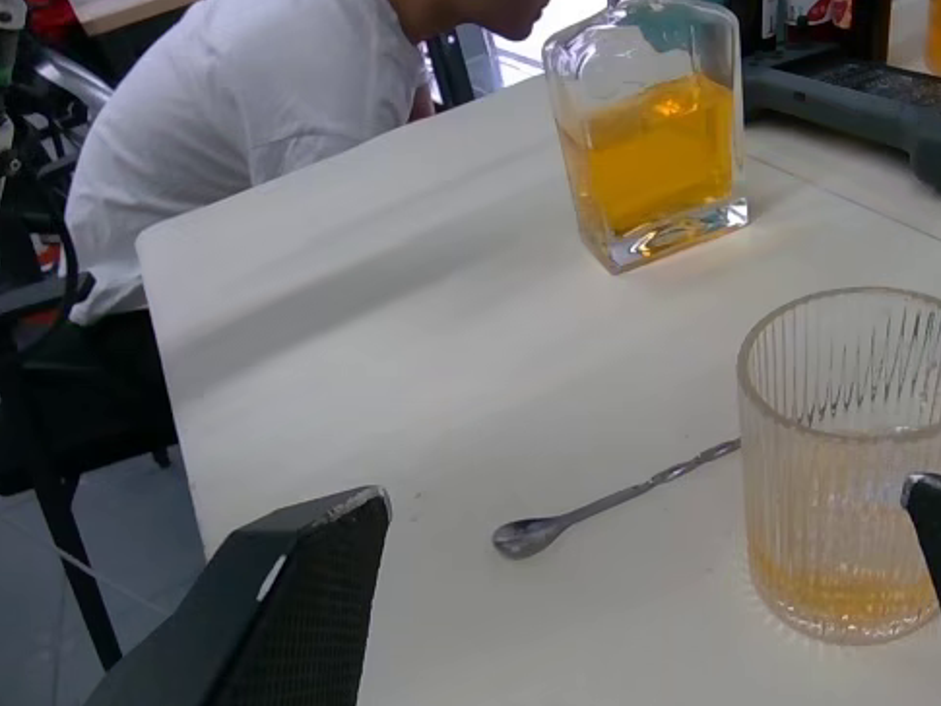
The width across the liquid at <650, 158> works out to 90 millimetres.
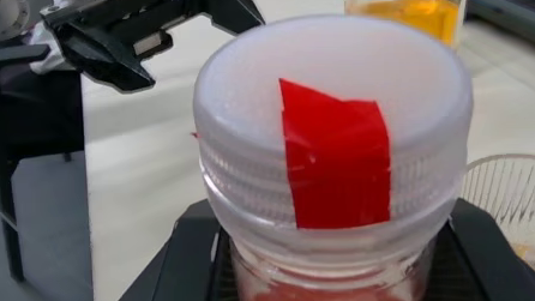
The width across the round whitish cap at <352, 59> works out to 35 millimetres.
